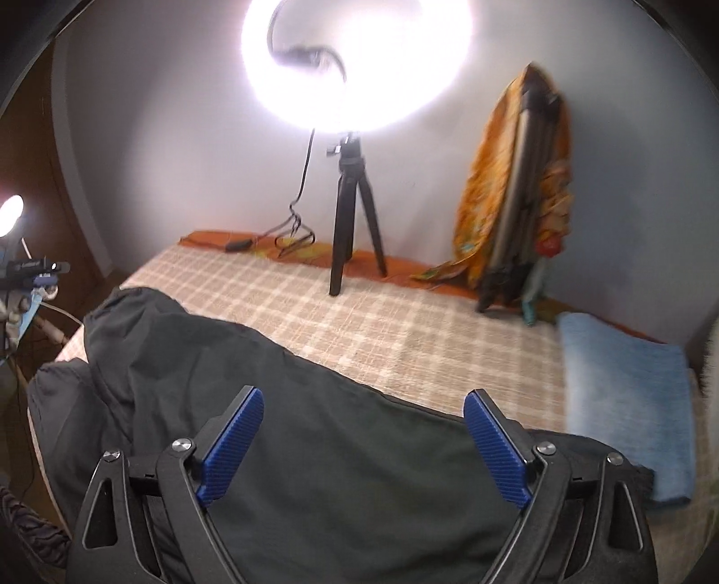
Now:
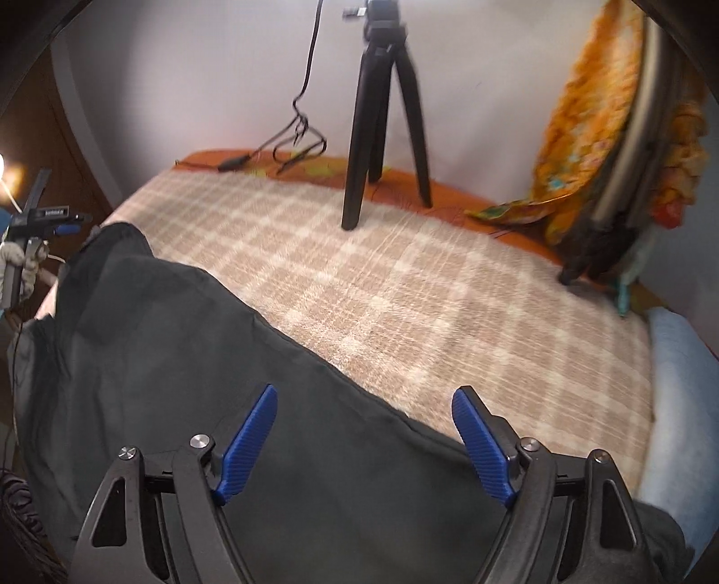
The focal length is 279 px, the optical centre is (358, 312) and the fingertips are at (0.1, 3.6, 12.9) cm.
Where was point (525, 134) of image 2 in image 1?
[446, 215]
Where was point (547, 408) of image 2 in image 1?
[471, 385]
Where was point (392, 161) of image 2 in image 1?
[359, 244]
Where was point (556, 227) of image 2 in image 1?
[472, 276]
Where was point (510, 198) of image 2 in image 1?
[441, 261]
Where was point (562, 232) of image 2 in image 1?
[477, 279]
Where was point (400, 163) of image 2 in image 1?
[364, 245]
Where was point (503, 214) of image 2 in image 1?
[436, 273]
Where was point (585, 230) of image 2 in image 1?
[485, 275]
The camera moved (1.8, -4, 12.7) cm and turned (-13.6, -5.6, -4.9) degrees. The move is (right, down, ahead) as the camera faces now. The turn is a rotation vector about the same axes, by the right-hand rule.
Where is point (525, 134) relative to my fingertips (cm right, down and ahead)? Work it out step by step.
In image 1: (446, 215)
Lens distortion: too large to triangulate
Estimated depth ≈ 18.4 cm
Right of the camera ≈ 15.4 cm
Down from the camera ≈ -16.5 cm
Offset = (right, down, depth) - fingertips = (15.4, -16.5, 18.4) - (0.1, 3.6, 12.9) = (15.3, -20.1, 5.5) cm
Between the fingers? no
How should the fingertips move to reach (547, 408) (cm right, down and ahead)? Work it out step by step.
In image 1: (471, 385)
Lens distortion: too large to triangulate
Estimated depth ≈ 14.4 cm
Right of the camera ≈ 12.4 cm
Down from the camera ≈ 6.3 cm
Offset = (right, down, depth) - fingertips = (12.4, 6.3, 14.4) - (0.1, 3.6, 12.9) = (12.3, 2.7, 1.5) cm
Between the fingers? no
